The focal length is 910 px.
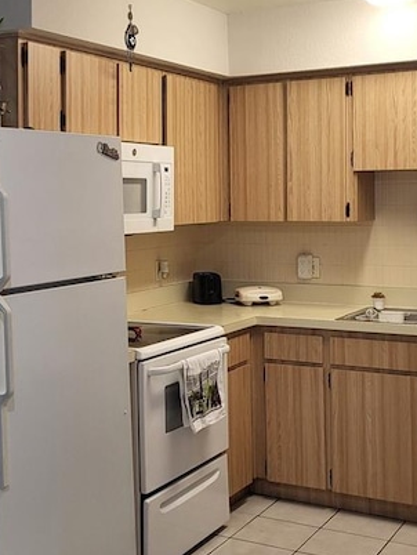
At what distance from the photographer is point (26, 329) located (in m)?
2.68

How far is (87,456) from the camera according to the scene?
2.98 m

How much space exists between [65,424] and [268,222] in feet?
8.56

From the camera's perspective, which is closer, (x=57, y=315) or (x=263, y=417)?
(x=57, y=315)

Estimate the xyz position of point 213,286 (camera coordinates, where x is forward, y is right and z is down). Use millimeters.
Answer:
(5136, 23, 47)

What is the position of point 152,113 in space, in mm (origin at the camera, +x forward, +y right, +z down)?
(4339, -270, -793)

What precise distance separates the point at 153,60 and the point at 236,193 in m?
1.07

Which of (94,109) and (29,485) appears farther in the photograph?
(94,109)

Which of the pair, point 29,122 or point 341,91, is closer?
point 29,122

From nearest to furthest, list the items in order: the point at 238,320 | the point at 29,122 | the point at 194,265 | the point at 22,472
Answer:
the point at 22,472, the point at 29,122, the point at 238,320, the point at 194,265

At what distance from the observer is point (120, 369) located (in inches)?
124

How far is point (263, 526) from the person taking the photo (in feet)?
14.1

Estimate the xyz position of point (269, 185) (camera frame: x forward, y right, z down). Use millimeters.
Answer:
(4931, 330, -499)

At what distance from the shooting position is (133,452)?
11.7 ft

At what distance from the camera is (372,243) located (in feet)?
16.3

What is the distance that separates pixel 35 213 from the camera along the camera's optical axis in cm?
271

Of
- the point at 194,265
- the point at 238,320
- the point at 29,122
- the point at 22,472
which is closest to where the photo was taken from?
the point at 22,472

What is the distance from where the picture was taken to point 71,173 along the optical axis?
113 inches

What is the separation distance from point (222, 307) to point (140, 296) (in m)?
0.46

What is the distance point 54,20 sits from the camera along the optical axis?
3.51m

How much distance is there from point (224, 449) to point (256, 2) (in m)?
2.22

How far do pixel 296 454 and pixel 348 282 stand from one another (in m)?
1.02

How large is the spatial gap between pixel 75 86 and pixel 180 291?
69.7 inches
